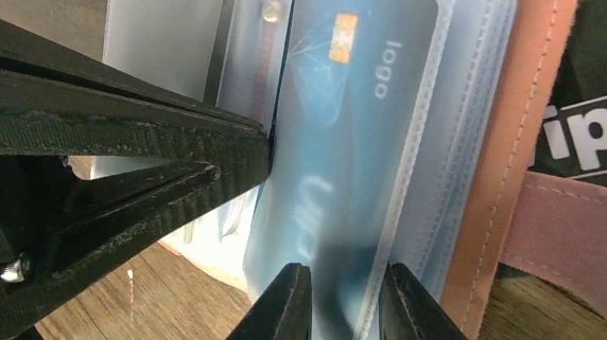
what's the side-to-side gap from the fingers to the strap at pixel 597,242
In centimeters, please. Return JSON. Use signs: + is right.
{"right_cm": 4.8}
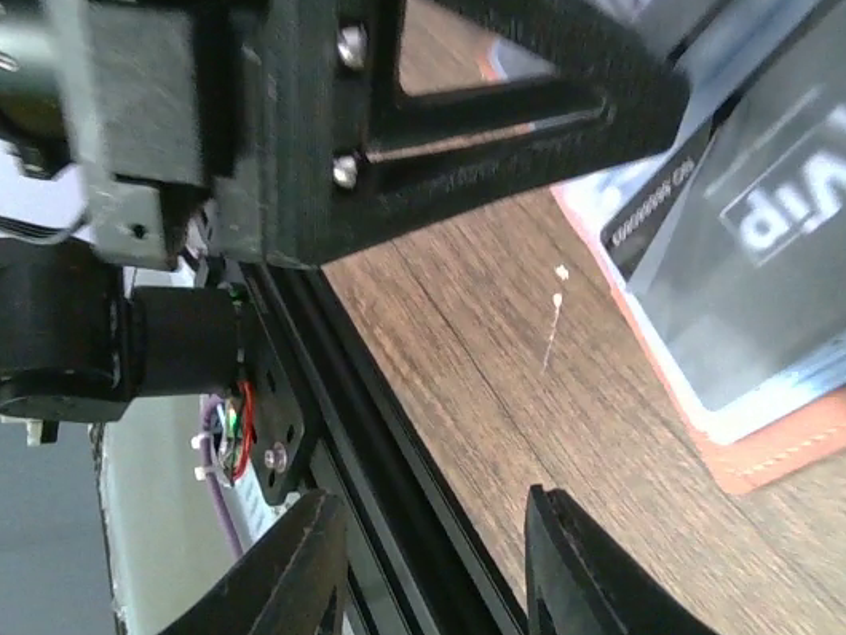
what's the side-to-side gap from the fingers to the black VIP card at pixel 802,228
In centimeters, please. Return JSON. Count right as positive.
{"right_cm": 7.1}
